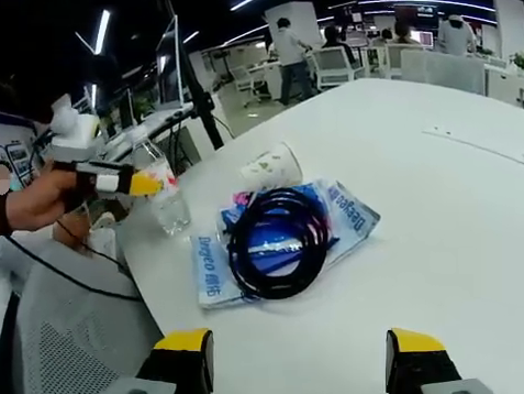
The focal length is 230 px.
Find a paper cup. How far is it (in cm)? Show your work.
Location: (276, 168)
Endpoints: (241, 173), (298, 162)
Span in the image = sqrt((298 - 241)^2 + (173 - 162)^2) = 58 px
Actual span: about 8.4 cm
Distance = focal length * actual span / span in the image = 230 * 8.4 / 58 = 33.3 cm
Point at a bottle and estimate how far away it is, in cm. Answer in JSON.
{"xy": [168, 207], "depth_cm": 31.4}
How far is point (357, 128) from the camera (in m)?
0.483
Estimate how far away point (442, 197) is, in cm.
27.0
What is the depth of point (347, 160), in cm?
38.7
